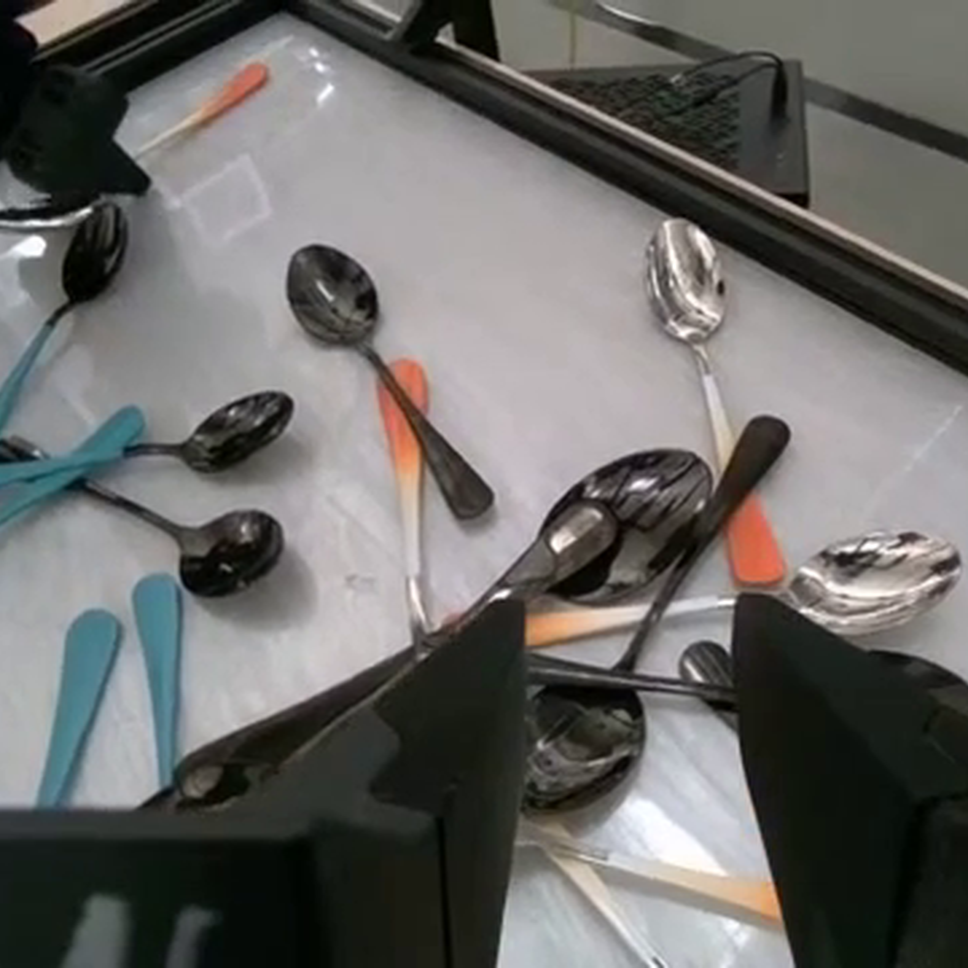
Direction to move the gripper sideways, away from the dark metal spoon located at (229, 549): right.
Relative to the teal spoon handle located at (157, 603), the gripper is on the right.
